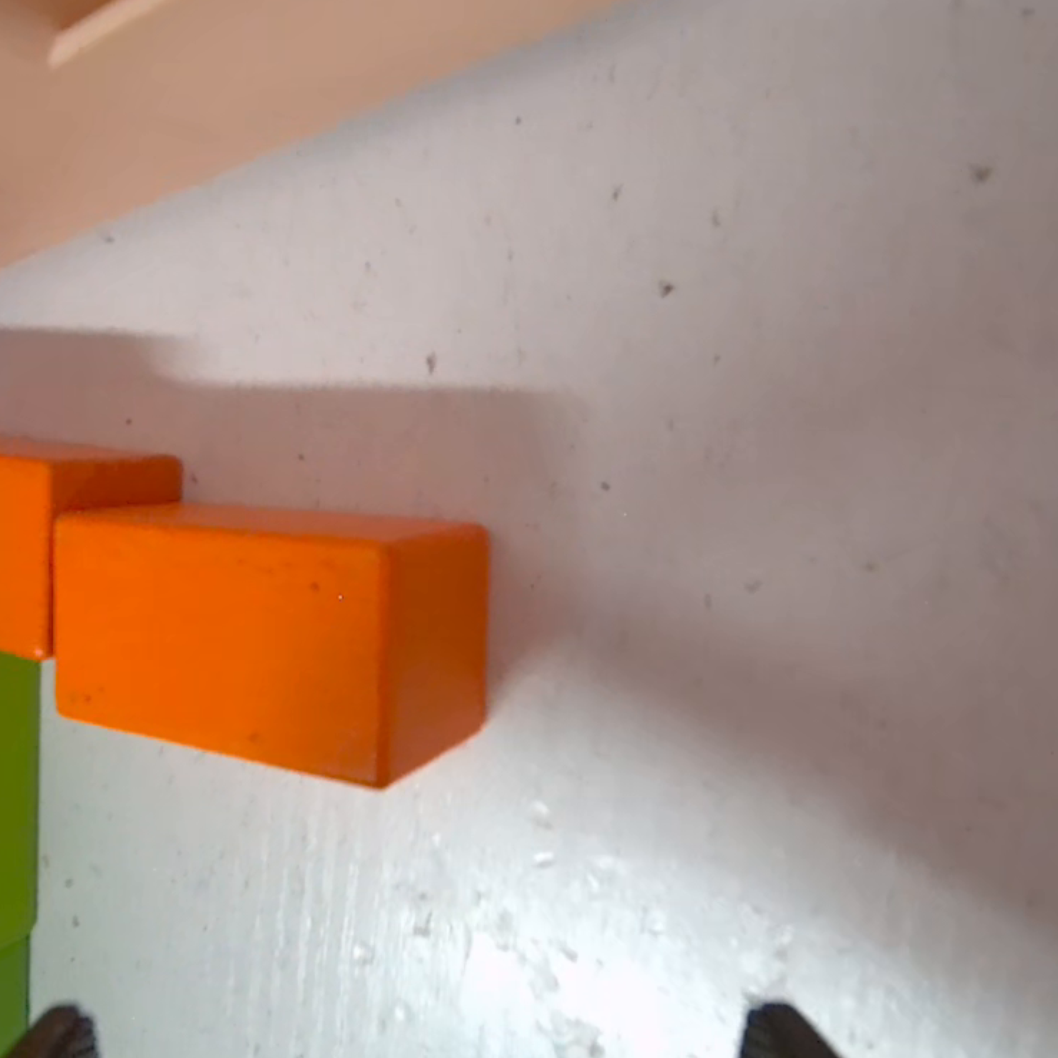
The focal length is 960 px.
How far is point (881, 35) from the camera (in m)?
0.114
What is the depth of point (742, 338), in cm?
12.4
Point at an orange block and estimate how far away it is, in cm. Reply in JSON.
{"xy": [278, 639], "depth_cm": 12.6}
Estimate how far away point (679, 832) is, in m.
0.131
